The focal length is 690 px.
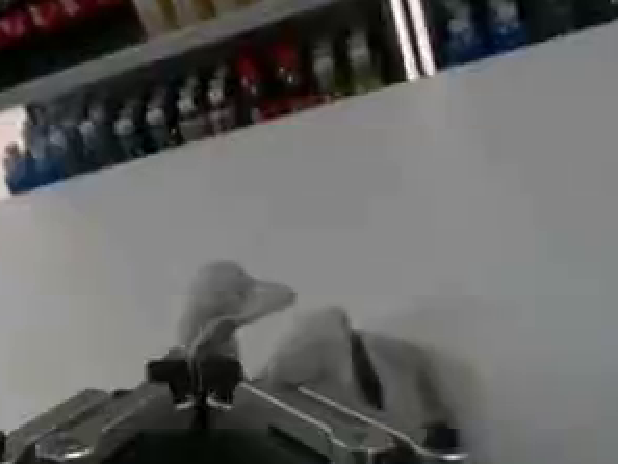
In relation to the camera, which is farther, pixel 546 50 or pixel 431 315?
pixel 546 50

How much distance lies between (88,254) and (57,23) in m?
0.978

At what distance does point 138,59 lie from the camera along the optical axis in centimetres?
132.5

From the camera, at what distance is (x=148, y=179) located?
0.591 metres

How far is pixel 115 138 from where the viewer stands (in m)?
1.446

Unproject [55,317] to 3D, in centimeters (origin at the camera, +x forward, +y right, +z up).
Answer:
(44.4, -17.1, -5.8)

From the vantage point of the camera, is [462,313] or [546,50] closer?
[462,313]

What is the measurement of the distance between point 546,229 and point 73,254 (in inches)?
12.86

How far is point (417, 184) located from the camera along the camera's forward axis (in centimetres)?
46.3

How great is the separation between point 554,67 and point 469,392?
1.066 feet

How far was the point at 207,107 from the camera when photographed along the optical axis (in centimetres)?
139.7

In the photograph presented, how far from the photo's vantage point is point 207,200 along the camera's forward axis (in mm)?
525

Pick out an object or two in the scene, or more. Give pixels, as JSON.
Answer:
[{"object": "shirt", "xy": [232, 306]}]

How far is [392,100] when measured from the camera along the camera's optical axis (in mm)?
580

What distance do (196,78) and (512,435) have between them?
131.6cm

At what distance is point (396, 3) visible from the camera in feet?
3.897

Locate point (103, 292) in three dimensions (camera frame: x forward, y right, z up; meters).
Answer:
(0.455, -0.140, -0.041)

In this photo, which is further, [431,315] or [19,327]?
[19,327]
